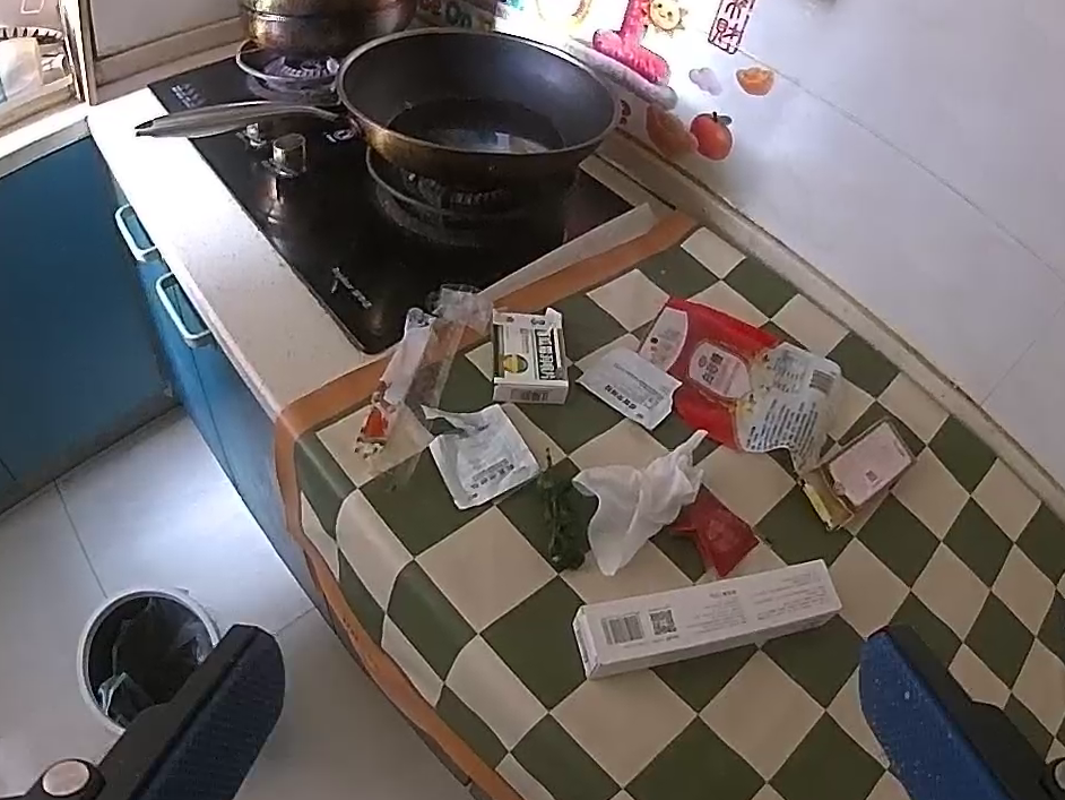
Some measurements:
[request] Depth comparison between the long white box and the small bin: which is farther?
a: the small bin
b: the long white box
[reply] a
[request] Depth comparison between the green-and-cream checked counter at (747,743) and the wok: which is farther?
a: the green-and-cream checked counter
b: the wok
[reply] b
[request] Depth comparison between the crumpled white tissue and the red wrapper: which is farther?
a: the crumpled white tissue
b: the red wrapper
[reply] b
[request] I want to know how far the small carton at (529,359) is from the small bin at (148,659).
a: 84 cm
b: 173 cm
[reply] a
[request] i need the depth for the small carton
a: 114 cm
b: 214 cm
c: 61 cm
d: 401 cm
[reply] c
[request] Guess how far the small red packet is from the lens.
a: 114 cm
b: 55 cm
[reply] b
